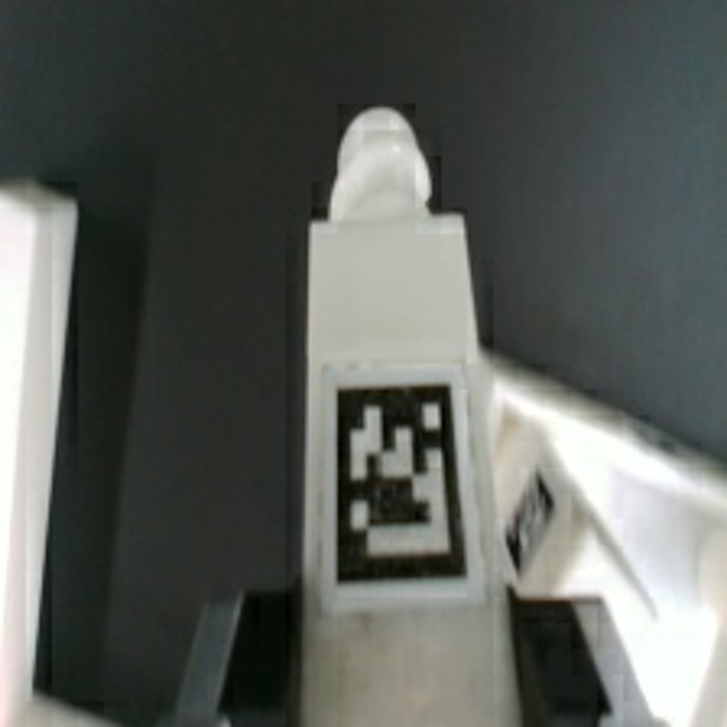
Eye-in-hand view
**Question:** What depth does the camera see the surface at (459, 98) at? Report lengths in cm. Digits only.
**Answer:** 23.0

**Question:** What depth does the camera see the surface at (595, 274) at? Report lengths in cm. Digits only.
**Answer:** 24.0

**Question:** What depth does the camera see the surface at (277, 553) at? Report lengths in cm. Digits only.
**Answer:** 25.5

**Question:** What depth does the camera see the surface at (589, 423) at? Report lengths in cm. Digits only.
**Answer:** 24.5

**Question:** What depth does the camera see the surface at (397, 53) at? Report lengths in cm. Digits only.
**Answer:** 22.8

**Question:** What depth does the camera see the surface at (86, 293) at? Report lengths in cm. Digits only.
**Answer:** 23.8

